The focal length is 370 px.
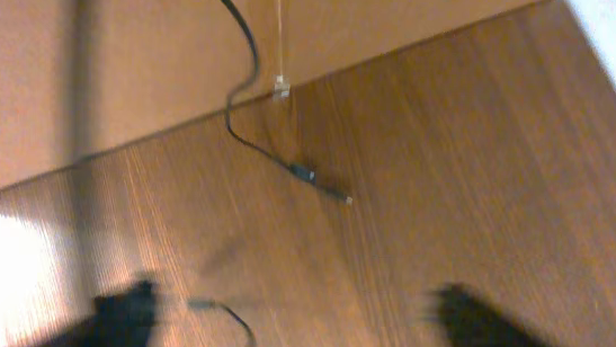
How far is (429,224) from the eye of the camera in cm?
44.4

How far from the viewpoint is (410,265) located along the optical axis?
1.426 ft

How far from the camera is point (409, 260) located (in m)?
0.44

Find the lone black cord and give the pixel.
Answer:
(305, 175)

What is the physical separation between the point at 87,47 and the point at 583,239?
56.0 cm

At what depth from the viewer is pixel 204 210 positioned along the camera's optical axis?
0.44 m

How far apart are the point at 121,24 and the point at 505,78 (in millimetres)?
457

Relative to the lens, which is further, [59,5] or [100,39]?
[100,39]

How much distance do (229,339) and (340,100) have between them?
0.31 m

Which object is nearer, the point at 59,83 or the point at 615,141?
the point at 59,83

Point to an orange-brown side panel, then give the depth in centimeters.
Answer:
[117, 45], 26.9 centimeters

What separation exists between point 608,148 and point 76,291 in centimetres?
68.1

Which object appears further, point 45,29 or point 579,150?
point 579,150

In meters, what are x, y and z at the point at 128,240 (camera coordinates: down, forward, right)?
(0.079, 0.428, -0.210)

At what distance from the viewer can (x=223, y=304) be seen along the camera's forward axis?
0.42 metres

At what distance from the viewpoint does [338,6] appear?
1.089ft

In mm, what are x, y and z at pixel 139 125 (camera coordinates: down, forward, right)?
(-54, 411, -191)

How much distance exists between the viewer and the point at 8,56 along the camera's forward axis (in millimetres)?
238

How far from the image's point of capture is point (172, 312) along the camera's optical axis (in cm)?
41.5
